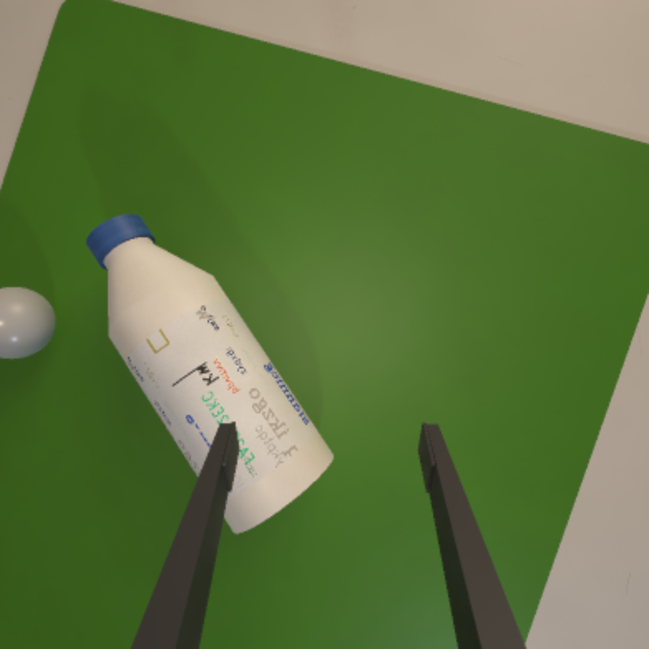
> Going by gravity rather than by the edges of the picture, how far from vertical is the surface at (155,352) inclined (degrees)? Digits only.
83
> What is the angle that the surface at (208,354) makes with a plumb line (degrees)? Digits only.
59
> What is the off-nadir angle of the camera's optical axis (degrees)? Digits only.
7
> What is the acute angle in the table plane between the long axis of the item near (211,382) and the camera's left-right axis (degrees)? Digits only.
55
